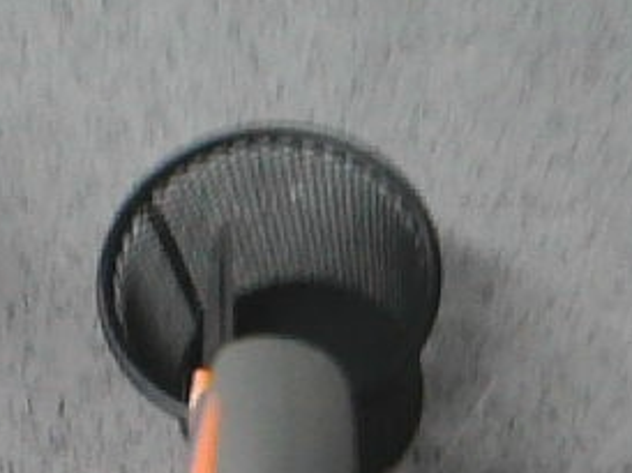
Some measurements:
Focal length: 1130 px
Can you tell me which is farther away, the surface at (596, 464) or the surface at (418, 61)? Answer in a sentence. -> Of the surface at (596, 464) and the surface at (418, 61), the camera is farther from the surface at (418, 61).
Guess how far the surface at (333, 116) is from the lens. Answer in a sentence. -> From the look of it, the surface at (333, 116) is 420 millimetres from the camera.
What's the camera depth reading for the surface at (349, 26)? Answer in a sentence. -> The photo places the surface at (349, 26) at a depth of 438 millimetres.
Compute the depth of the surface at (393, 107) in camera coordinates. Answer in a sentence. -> The surface at (393, 107) has a depth from the camera of 420 millimetres.
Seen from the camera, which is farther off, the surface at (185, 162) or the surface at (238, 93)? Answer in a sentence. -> Looking at the surface at (185, 162) and the surface at (238, 93), the one further back is the surface at (238, 93).
